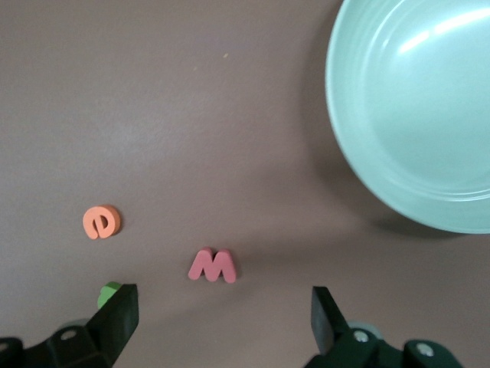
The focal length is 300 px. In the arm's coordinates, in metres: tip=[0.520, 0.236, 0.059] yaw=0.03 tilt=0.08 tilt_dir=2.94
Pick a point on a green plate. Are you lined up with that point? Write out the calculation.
Green plate: at (421, 114)
Spot straight below the gripper: (238, 255)
Gap right in the image ≈ 0.127 m
Gap up in the image ≈ 0.101 m
Image right, in the arm's axes = (cos(yaw), sin(yaw)) = (cos(0.03), sin(0.03)) = (1.000, 0.030)
Image up, in the arm's axes = (-sin(yaw), cos(yaw)) = (-0.030, 1.000)
Move = gap right · image right + gap up · image up = 0.127 · (1.000, 0.030) + 0.101 · (-0.030, 1.000) = (0.124, 0.105) m
Target = tip + move = (0.520, 0.236) + (0.124, 0.105) = (0.644, 0.341) m
Distance to move = √(0.124² + 0.105²) = 0.162 m
Lined up (within 0.02 m)? 0.162 ≥ 0.02, so no
